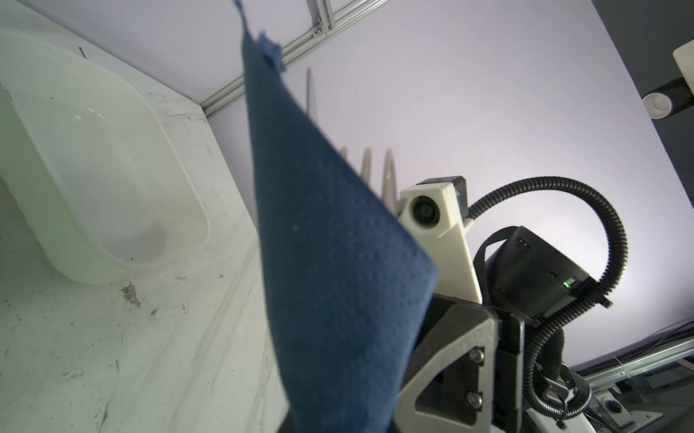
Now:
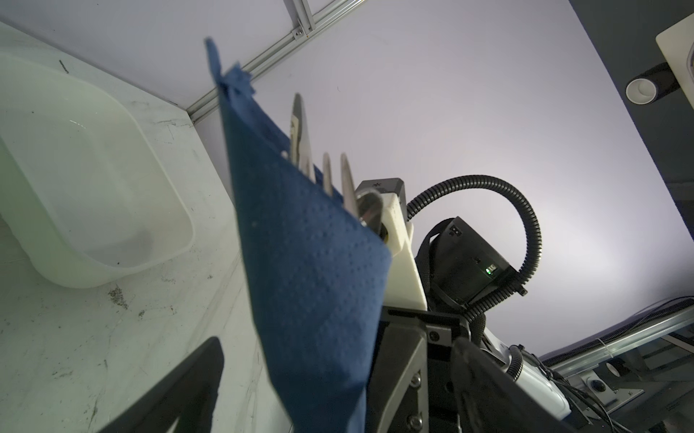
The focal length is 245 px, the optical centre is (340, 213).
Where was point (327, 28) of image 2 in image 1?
[346, 27]
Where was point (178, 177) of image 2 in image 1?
[192, 172]
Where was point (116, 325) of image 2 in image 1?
[128, 324]
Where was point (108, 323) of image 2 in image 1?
[121, 321]
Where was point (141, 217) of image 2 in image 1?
[155, 211]
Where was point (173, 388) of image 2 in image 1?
on the gripper
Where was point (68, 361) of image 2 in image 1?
[80, 361]
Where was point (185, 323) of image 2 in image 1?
[196, 323]
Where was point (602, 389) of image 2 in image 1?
[618, 410]
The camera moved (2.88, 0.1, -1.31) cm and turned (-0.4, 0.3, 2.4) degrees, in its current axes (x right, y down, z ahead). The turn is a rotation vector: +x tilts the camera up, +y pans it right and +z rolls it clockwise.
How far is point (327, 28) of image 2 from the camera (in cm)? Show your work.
In image 1: (346, 27)
Lens distortion: small, but non-square pixels can throw off triangulation
Depth ≈ 65.2 cm
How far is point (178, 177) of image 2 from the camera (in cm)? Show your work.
In image 1: (192, 172)
Lens distortion: small
Without the rotation = (192, 172) rotated by (0.4, -0.3, -2.4) degrees = (188, 176)
Shift in x = 188 - 178 = 10 px
Pixels from centre = 188 - 340 = -152 px
Depth = (focal length * move right - pixels from centre * move ahead) / shift = (245 * 2.88 - (-152) * (-1.31)) / 10 = (705.6 - 199.12) / 10 = 506.48 / 10 = 50.6 cm
